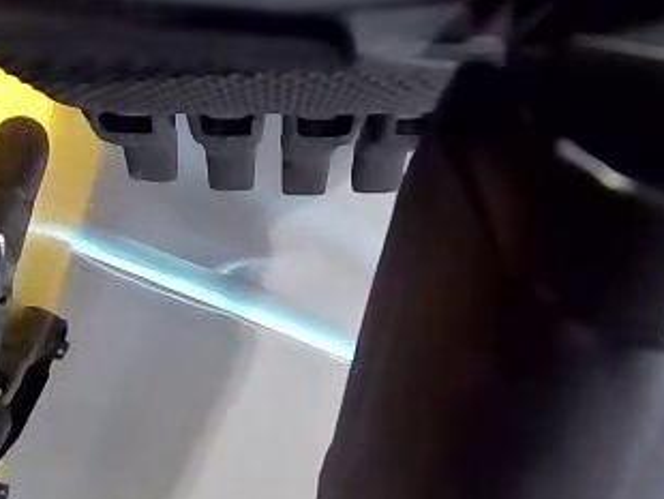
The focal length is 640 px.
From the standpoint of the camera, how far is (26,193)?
0.618ft

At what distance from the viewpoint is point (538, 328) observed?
0.048 metres

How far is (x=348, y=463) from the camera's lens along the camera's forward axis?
6.6cm

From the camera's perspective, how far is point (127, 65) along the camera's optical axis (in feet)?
0.217

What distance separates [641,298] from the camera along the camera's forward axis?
0.150ft

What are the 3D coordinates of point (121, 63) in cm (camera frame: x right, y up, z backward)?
(-2.2, 1.9, -6.5)

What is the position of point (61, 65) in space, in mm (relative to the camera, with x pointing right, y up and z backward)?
(-29, 20, -66)

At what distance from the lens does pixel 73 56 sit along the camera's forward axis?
0.209 feet

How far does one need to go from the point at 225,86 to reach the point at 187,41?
0.013m

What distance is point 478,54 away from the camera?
58 millimetres

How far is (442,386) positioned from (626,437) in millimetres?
13

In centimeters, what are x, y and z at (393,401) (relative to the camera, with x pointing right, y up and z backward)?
(0.5, -1.4, -5.9)

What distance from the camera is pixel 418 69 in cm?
6.4

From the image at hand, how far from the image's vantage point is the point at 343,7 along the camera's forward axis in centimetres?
5.5

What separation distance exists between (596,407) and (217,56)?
0.046 meters
